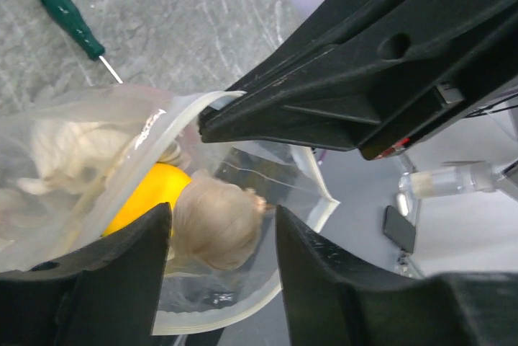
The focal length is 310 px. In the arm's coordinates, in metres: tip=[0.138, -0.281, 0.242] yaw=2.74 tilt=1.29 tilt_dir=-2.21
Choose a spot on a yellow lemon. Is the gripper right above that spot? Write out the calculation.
Yellow lemon: at (161, 187)
Where the gripper would land: (223, 211)
Gap right in the picture ≈ 0.014 m, after correcting for the viewing angle (in raw pixels, the point is left of the landing spot)
Gap up in the picture ≈ 0.036 m
Picture right, in the arm's axes = (cos(yaw), sin(yaw)) = (cos(2.74), sin(2.74)) = (-0.920, 0.391)
Picture up, in the arm's axes = (-sin(yaw), cos(yaw)) = (-0.391, -0.920)
Move = gap right * picture right + gap up * picture up = 0.014 * (-0.920, 0.391) + 0.036 * (-0.391, -0.920) = (-0.027, -0.028) m
New position = tip + move = (0.138, -0.281) + (-0.027, -0.028) = (0.111, -0.309) m
Distance to move = sqrt((-0.027)^2 + (-0.028)^2) = 0.039 m
Lined up (within 0.02 m)? 0.039 >= 0.02, so no
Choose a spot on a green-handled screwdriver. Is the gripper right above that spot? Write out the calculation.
Green-handled screwdriver: at (70, 14)
Where the gripper would land: (223, 211)
Gap right in the picture ≈ -0.066 m
Gap up in the picture ≈ 0.234 m
Picture right, in the arm's axes = (cos(yaw), sin(yaw)) = (cos(2.74), sin(2.74)) = (-0.920, 0.391)
Picture up, in the arm's axes = (-sin(yaw), cos(yaw)) = (-0.391, -0.920)
Move = gap right * picture right + gap up * picture up = -0.066 * (-0.920, 0.391) + 0.234 * (-0.391, -0.920) = (-0.031, -0.241) m
New position = tip + move = (0.138, -0.281) + (-0.031, -0.241) = (0.107, -0.522) m
Distance to move = sqrt((-0.031)^2 + (-0.241)^2) = 0.243 m
Lined up (within 0.02 m)? 0.243 >= 0.02, so no
